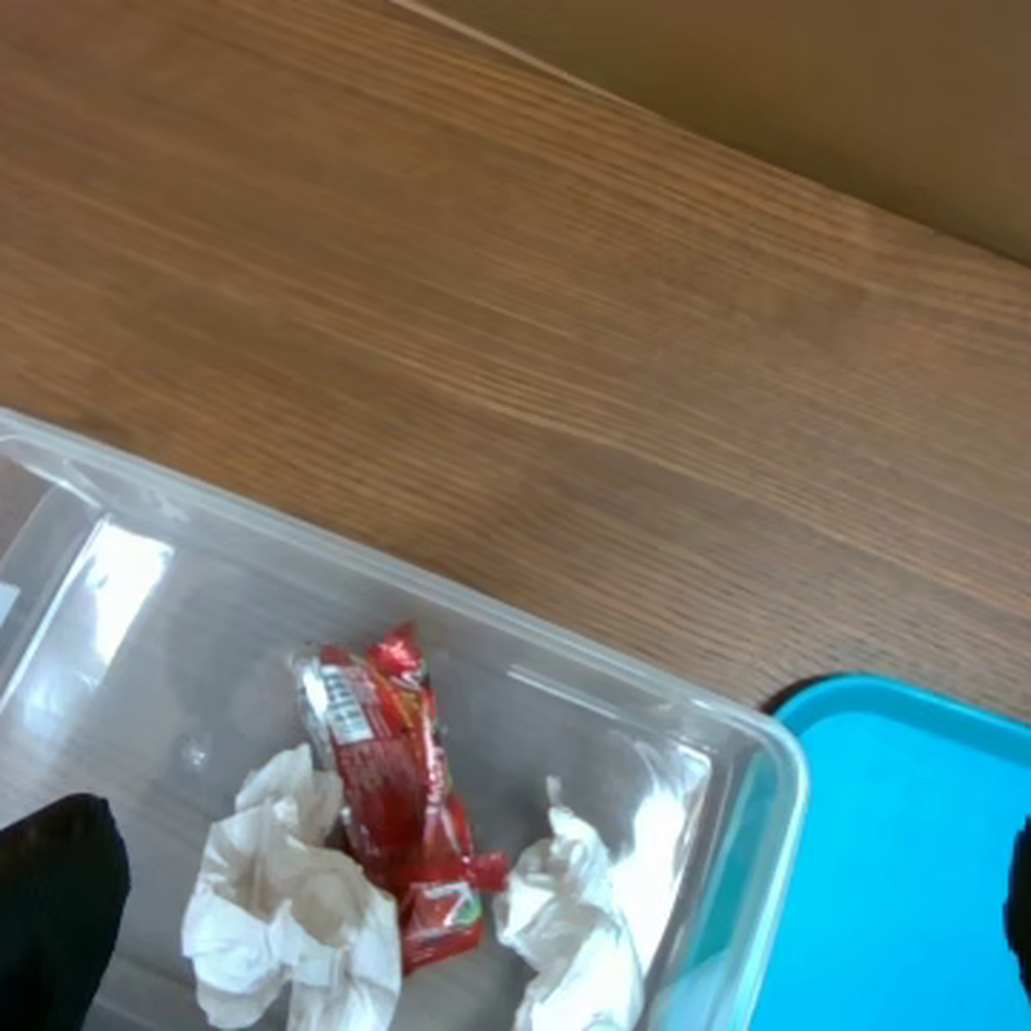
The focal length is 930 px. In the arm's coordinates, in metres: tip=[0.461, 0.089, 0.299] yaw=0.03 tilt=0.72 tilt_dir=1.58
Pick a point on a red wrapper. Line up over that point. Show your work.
Red wrapper: pixel (368, 691)
Spot straight below the gripper: (548, 787)
Error right in the picture ≈ -0.070 m
Error up in the picture ≈ 0.036 m
Picture right, in the arm's axes = (cos(yaw), sin(yaw)) = (cos(0.03), sin(0.03)) = (1.000, 0.030)
Picture up, in the arm's axes = (-sin(yaw), cos(yaw)) = (-0.030, 1.000)
Move = error right × picture right + error up × picture up = -0.070 × (1.000, 0.030) + 0.036 × (-0.030, 1.000) = (-0.071, 0.034) m
Goal = tip + move = (0.461, 0.089) + (-0.071, 0.034) = (0.390, 0.123) m
Distance to move = √((-0.071)² + 0.034²) = 0.079 m
Lined up before the move (within 0.02 m)? 0.079 ≥ 0.02, so no
